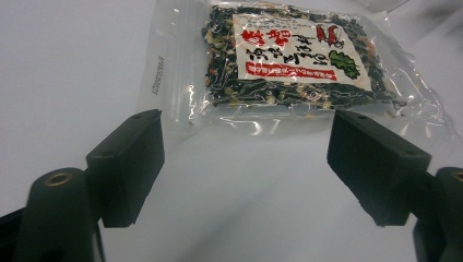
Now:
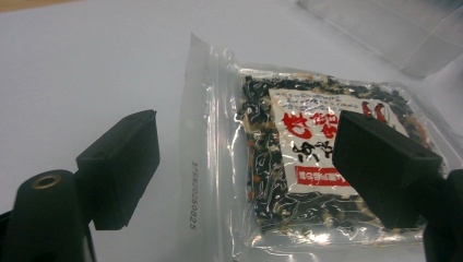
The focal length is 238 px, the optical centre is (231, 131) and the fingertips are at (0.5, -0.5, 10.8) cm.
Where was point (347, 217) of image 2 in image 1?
[287, 98]
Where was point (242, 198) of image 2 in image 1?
[199, 83]
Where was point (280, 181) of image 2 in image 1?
[232, 73]
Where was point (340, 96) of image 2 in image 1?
[297, 19]
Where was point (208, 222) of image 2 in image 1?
[169, 94]
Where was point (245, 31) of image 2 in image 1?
out of view
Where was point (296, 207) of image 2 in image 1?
[243, 89]
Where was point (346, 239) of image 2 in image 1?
[286, 114]
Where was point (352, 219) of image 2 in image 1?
[290, 99]
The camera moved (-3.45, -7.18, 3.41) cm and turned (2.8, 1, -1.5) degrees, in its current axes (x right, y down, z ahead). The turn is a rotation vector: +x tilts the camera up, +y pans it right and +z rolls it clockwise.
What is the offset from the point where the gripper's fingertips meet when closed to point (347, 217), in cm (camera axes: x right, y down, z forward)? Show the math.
Match in image 1: (287, 98)
Lens distortion: small
Corrected for the turn = (287, 98) rotated by (-2.8, -1, 1.5) degrees = (283, 111)
Shift in y = 111 - 217 = -106 px
Pixels from centre = 111 - 131 = -20 px
Depth = (focal length * move down - pixels from centre * move ahead) / shift = (238 * (-7.18) - (-20) * 3.41) / (-106) = (-1708.84 - (-68.2)) / (-106) = -1640.64 / (-106) = 15.5 cm
Right of the camera = (x - centre x) * depth / focal length = (347 - 231) * 15.5 / 238 = 7.6 cm
Down from the camera = (y - centre y) * depth / focal length = (217 - 131) * 15.5 / 238 = 5.6 cm
From the fingertips = (right, down, depth) - fingertips = (7.6, 5.6, 15.5) - (0.5, -0.5, 10.8) = (7.1, 6.1, 4.7) cm
Between the fingers? no
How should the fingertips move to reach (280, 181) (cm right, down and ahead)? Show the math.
Match in image 1: (232, 73)
Lens distortion: small
Corrected for the turn = (232, 73) rotated by (-2.8, -1, 1.5) degrees = (229, 85)
Shift in y = 85 - 181 = -96 px
Pixels from centre = 85 - 131 = -46 px
Depth = (focal length * move down - pixels from centre * move ahead) / shift = (238 * (-7.18) - (-46) * 3.41) / (-96) = (-1708.84 - (-156.86)) / (-96) = -1551.98 / (-96) = 16.2 cm
Right of the camera = (x - centre x) * depth / focal length = (280 - 231) * 16.2 / 238 = 3.3 cm
Down from the camera = (y - centre y) * depth / focal length = (181 - 131) * 16.2 / 238 = 3.4 cm
From the fingertips = (right, down, depth) - fingertips = (3.3, 3.4, 16.2) - (0.5, -0.5, 10.8) = (2.8, 3.9, 5.4) cm
Between the fingers? no
